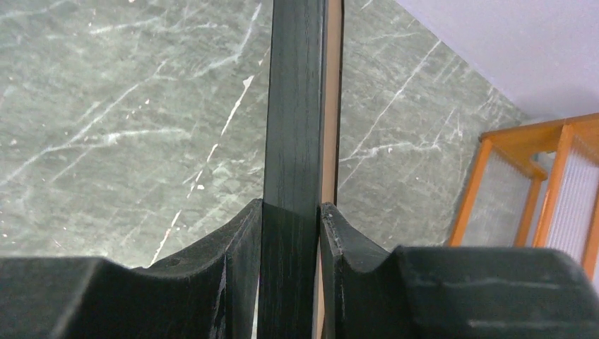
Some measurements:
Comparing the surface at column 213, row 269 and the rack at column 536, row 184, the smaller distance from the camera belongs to the surface at column 213, row 269.
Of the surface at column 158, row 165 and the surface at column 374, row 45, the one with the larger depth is the surface at column 374, row 45.
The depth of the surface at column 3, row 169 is 334 mm.
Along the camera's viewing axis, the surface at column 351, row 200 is 499 mm out.
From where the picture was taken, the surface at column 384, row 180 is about 525 mm away.
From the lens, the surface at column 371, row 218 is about 511 mm away.
